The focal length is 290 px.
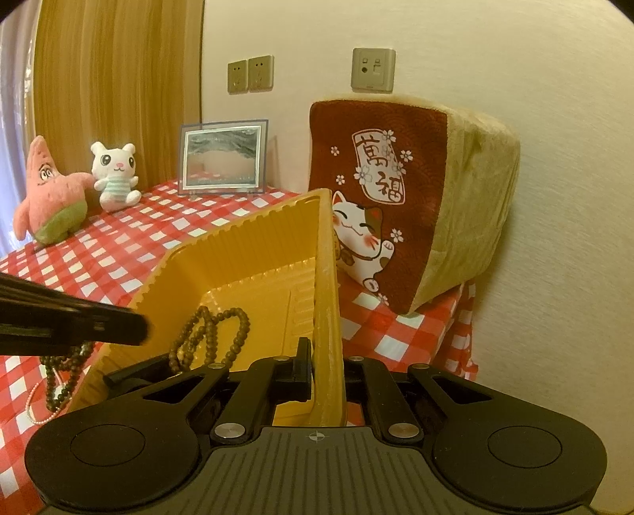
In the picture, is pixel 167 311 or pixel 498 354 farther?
pixel 498 354

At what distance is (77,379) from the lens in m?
0.221

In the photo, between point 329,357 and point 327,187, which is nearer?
point 329,357

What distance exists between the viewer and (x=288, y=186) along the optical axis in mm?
688

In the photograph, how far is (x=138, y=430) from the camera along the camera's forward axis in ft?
0.162

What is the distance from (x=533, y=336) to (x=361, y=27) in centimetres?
67.5

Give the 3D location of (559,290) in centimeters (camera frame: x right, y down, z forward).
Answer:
(43.1, 3.1, 39.5)

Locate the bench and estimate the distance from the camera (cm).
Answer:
(119,254), 43.1 cm

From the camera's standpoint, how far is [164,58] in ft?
1.900

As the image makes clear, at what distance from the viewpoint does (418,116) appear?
22.8cm

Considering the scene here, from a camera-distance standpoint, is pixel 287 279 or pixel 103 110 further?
pixel 103 110

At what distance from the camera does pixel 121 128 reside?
585 mm

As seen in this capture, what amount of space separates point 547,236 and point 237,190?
0.639m

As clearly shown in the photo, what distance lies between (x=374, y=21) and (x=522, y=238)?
0.471m

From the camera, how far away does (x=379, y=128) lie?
27.8 centimetres

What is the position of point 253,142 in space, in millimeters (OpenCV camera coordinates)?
(-142, -296, 612)

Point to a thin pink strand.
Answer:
[34,404]

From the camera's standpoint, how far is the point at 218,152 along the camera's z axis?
0.620 m

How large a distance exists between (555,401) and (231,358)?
68.0 cm
